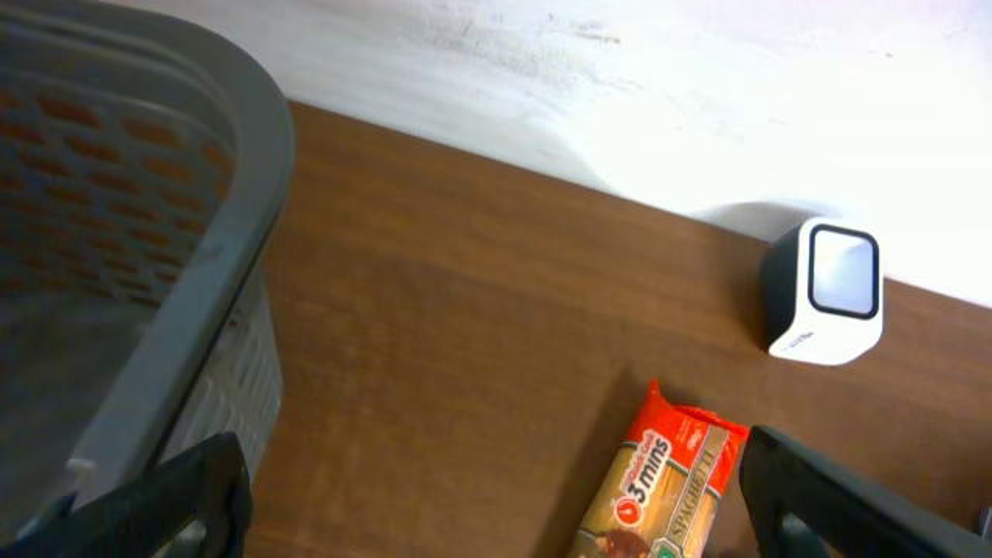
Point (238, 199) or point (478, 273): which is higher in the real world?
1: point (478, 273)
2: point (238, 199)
2
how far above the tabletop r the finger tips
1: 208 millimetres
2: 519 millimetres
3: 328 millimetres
3
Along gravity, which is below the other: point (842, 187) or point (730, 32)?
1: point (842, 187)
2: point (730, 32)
1
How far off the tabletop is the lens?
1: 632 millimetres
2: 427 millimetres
2
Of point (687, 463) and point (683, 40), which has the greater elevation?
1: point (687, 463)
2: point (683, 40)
2
